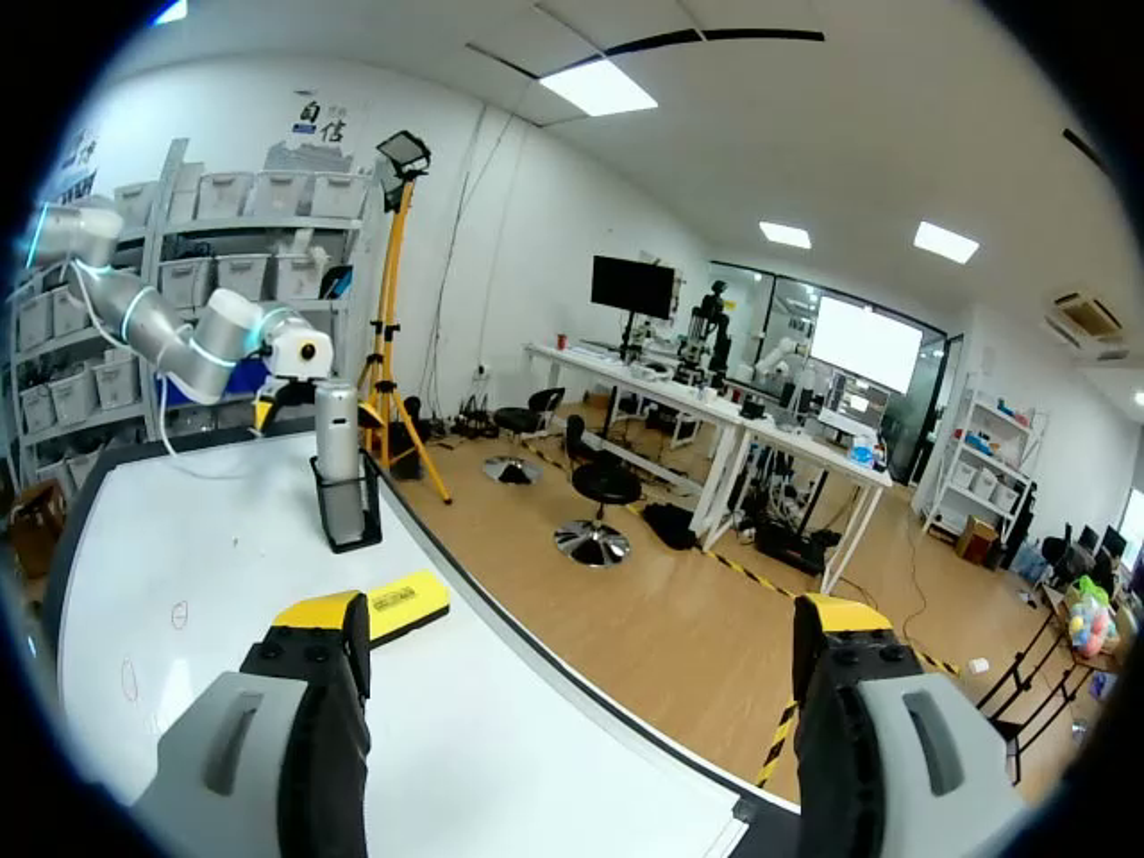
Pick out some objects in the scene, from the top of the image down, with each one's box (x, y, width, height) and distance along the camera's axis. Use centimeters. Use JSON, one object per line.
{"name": "yellow tripod", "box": [358, 179, 94, 325], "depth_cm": 175.3}
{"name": "black monitor", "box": [592, 256, 82, 62], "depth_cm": 232.9}
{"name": "white desk", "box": [526, 343, 216, 193], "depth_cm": 172.0}
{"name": "silver cylindrical bottle", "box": [315, 381, 50, 162], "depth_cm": 32.7}
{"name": "white desk", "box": [704, 418, 188, 175], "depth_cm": 124.5}
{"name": "black metal holder", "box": [309, 449, 74, 105], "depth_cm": 39.4}
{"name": "black round stool", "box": [554, 461, 88, 106], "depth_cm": 176.8}
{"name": "yellow whiteboard eraser", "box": [366, 570, 83, 77], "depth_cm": 31.8}

